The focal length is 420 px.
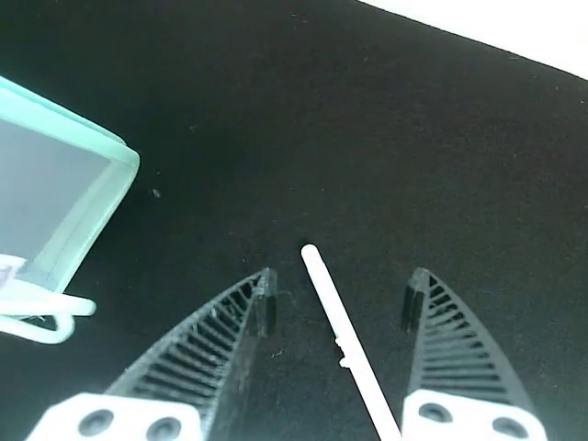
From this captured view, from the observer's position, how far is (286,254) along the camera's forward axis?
0.30 m

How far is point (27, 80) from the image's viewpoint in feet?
1.12

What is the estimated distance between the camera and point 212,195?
310 mm

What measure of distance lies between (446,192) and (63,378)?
0.965 ft

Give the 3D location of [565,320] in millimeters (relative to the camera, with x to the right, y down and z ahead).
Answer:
(183, 71, 279)

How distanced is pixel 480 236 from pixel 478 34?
0.17 m

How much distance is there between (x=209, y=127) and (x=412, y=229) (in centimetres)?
17.1

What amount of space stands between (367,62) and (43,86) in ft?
0.86

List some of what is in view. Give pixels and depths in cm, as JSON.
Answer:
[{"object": "bench", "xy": [413, 137], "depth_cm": 31.8}]

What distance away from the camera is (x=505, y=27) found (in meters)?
0.34

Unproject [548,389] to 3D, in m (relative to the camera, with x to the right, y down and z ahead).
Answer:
(0.165, 0.112, 0.268)

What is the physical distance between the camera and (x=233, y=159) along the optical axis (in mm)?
317

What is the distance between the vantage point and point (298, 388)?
27.2 centimetres

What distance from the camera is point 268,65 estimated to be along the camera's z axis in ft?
1.10

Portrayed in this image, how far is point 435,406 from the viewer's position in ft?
0.25
